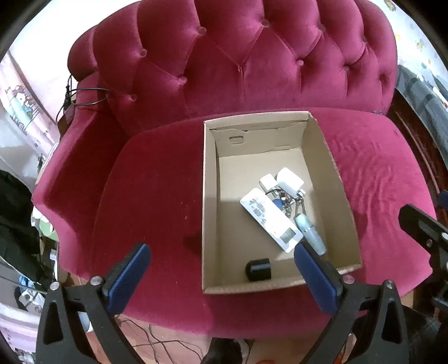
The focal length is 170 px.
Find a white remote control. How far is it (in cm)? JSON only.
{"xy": [270, 221], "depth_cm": 30.5}
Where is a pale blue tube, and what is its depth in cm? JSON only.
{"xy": [311, 233], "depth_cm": 27.6}
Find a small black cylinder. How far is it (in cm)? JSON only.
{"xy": [258, 269], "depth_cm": 25.7}
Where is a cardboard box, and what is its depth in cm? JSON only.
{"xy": [208, 202], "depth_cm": 26.0}
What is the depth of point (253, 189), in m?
0.34
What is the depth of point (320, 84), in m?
0.40
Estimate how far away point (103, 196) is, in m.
0.45
